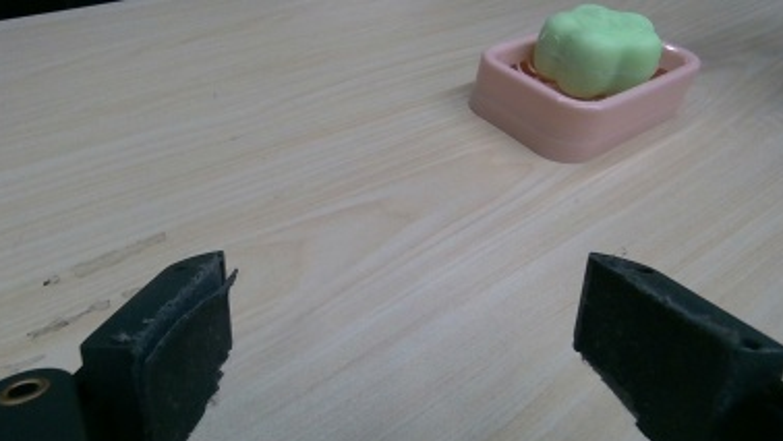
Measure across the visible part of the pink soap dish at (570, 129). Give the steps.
Real span ≈ 12.6 cm
Edge pixels: (473, 93), (678, 106)
Span in pixels = √((678 - 473)² + (106 - 93)²) = 205 px
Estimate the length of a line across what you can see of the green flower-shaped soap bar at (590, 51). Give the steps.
Real span ≈ 6.5 cm
Edge pixels: (538, 41), (656, 65)
Span in pixels = √((656 - 538)² + (65 - 41)²) = 120 px
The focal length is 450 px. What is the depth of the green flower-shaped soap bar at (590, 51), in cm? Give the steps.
Distance from the camera = focal length × real span / span in pixels = 450 × 6.5 / 120 = 24.4 cm
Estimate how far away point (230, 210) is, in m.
0.217
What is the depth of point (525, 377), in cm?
16.2
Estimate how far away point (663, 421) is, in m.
0.073
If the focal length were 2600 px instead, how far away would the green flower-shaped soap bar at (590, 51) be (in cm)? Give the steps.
Distance from the camera = focal length × real span / span in pixels = 2600 × 6.5 / 120 = 140.8 cm
